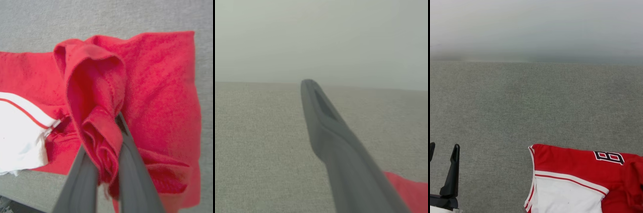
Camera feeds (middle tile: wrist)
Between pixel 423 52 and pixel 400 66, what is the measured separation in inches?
3.28

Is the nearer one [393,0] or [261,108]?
[261,108]

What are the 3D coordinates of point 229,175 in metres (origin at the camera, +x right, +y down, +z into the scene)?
(-0.107, 0.081, 0.281)

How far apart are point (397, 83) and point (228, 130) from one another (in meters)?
0.66

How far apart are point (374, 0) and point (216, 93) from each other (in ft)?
1.67

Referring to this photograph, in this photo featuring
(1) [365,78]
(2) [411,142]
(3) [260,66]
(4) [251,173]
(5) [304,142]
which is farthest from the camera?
(1) [365,78]

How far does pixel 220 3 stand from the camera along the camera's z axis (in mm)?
562

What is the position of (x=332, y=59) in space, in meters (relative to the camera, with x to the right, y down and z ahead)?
(0.035, -0.141, 0.750)

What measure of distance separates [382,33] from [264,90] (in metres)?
0.45

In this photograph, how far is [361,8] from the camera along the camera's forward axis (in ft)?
2.26

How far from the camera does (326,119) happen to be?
84 millimetres

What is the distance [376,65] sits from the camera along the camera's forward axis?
31.85 inches

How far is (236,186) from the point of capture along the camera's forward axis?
0.893 feet

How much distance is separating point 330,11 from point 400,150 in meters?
0.43

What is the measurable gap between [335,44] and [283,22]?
172 millimetres

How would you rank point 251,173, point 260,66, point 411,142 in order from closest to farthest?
point 251,173 → point 411,142 → point 260,66

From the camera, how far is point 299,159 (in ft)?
1.09

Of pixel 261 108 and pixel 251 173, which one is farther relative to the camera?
pixel 261 108

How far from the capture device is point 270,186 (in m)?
0.28

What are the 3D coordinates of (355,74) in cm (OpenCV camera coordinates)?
(10.4, -10.2, 80.3)

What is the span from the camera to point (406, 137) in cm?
43.1

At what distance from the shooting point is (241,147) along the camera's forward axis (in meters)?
0.32

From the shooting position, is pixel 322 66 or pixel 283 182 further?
pixel 322 66
